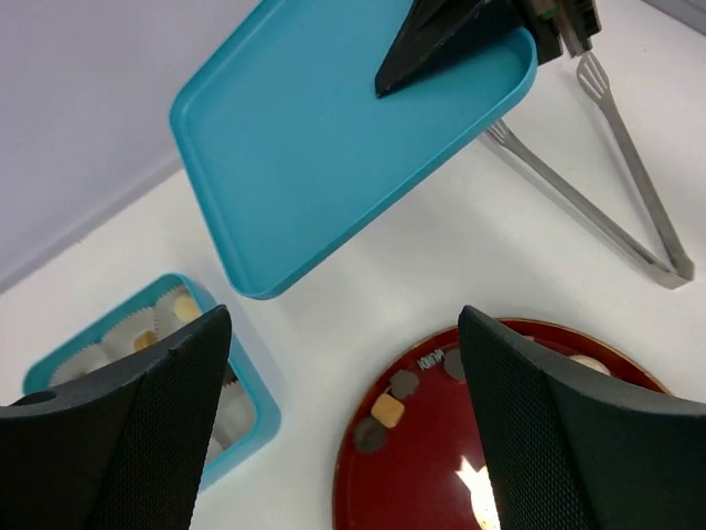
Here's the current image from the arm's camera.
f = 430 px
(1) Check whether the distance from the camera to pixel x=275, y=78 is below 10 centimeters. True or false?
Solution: False.
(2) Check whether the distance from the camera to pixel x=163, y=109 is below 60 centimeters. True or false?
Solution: True.
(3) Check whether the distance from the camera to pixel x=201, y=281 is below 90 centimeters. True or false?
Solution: True.
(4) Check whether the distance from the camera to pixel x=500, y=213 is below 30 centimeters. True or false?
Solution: False.
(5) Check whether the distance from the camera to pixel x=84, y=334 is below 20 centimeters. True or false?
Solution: False.
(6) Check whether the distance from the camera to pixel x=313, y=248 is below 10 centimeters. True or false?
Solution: False.
